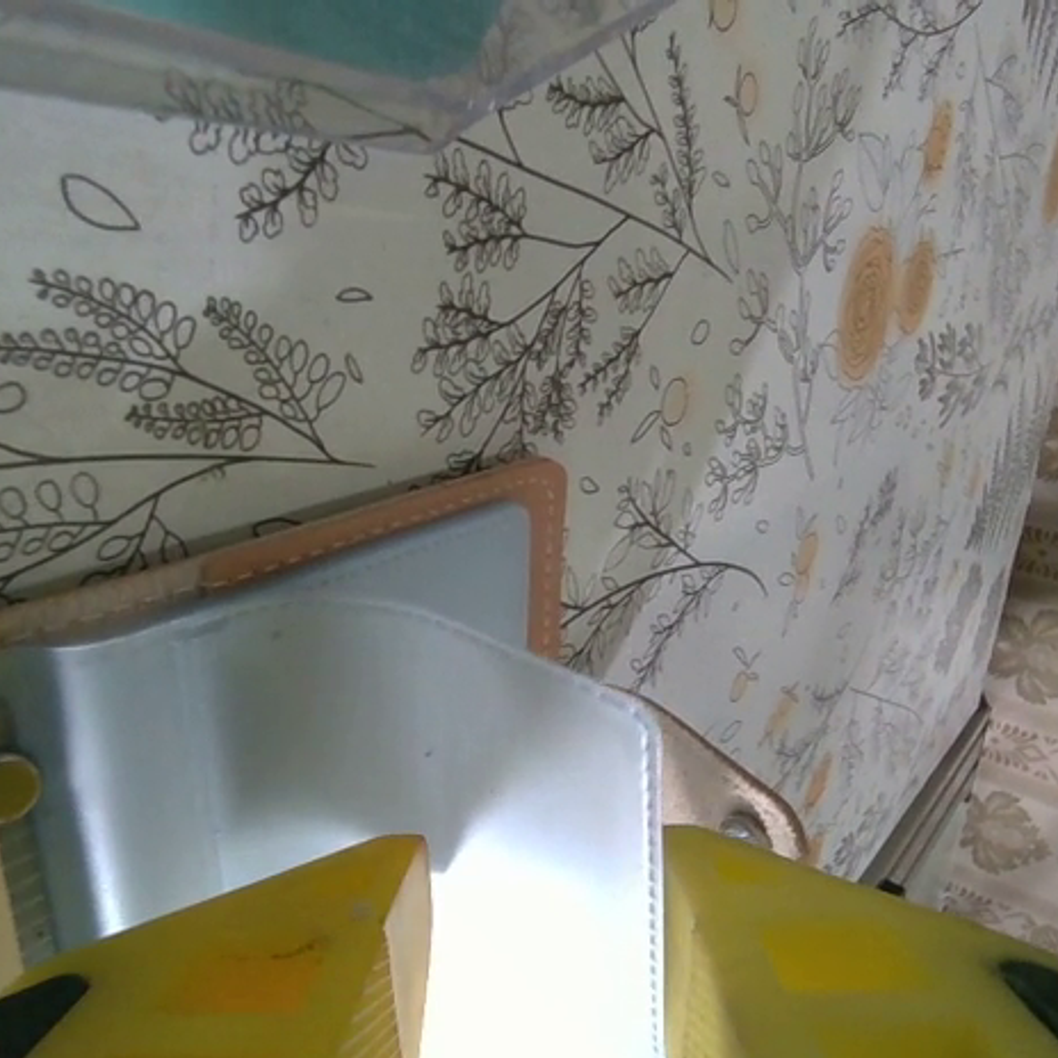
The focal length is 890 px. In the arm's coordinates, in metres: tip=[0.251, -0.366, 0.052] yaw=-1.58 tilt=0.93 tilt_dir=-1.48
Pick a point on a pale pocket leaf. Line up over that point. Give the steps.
Pale pocket leaf: at (359, 705)
Where the gripper would land: (528, 866)
Error right in the image ≈ -0.003 m
Error up in the image ≈ 0.013 m
Image right, in the arm's axes = (cos(yaw), sin(yaw)) = (cos(-1.58), sin(-1.58)) = (-0.009, -1.000)
Image up, in the arm's axes = (-sin(yaw), cos(yaw)) = (1.000, -0.009)
Move = error right × image right + error up × image up = -0.003 × (-0.009, -1.000) + 0.013 × (1.000, -0.009) = (0.013, 0.003) m
Target = tip + move = (0.251, -0.366) + (0.013, 0.003) = (0.264, -0.363) m
Distance to move = √(0.013² + 0.003²) = 0.013 m
Already lined up (within 0.02 m)? 0.013 < 0.02, so yes
